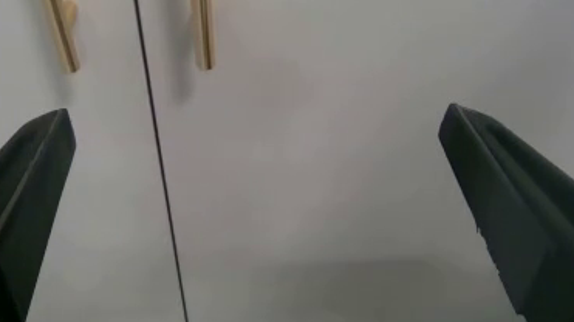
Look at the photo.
The distance separating the cabinet doors located at 379,45 and point 451,302 is roughly 360 mm.
Point 416,254 sits 498 mm from the camera.
The range from the camera to point 370,231 is 462 mm.
Between point 302,189 and point 351,95, the distance is 98 mm.
In camera coordinates, the cabinet doors located at 379,45 has a depth of 323 mm.
In the real scene, point 319,166 and point 143,115 are separated by 140 mm, point to point.
The range from the camera to point 319,166 is 394 mm.
Of point 143,115 and point 302,189, the lower depth value goes to point 143,115.
